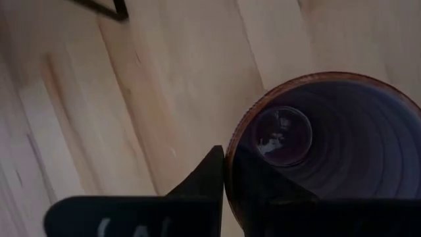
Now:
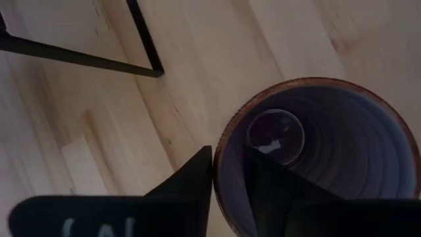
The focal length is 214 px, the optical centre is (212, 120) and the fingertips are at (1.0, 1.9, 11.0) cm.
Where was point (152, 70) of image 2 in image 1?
[115, 12]
